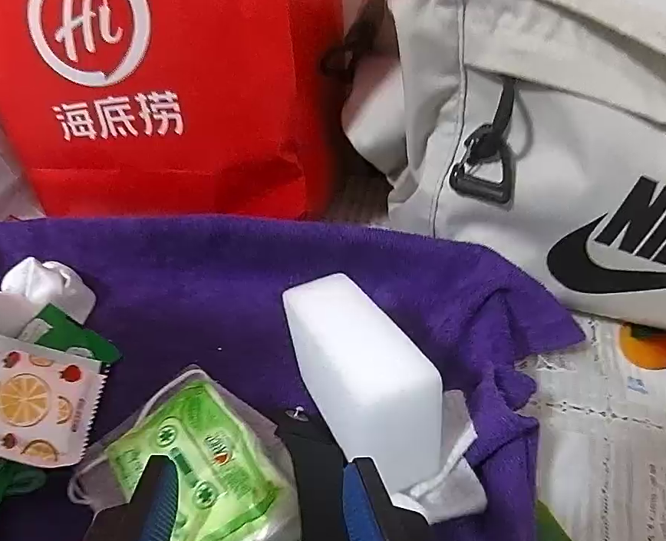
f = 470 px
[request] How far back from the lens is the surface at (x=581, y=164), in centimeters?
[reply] 20.5 centimeters
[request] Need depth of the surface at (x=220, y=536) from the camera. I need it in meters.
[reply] 0.133 meters
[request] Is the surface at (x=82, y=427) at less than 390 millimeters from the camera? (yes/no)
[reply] Yes
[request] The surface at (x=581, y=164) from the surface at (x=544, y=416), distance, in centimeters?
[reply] 12.3 centimeters
